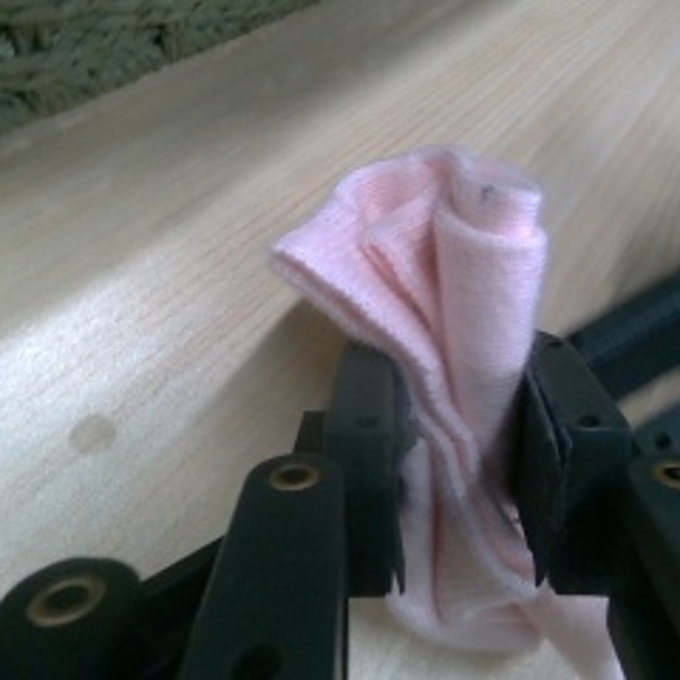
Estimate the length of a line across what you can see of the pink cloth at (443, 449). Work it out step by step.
Physical span ≈ 7.6 cm
Endpoints: (396, 159), (475, 646)
Span in the image = √((475 − 396)² + (646 − 159)²) = 493 px
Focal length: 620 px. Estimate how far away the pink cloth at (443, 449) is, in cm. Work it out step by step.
Distance = focal length × physical span / span in the image = 620 × 7.6 / 493 = 9.6 cm
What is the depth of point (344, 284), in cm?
8.5
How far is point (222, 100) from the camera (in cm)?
13.1
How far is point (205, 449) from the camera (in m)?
0.103
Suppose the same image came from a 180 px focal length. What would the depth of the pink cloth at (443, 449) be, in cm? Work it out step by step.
Distance = focal length × physical span / span in the image = 180 × 7.6 / 493 = 2.8 cm
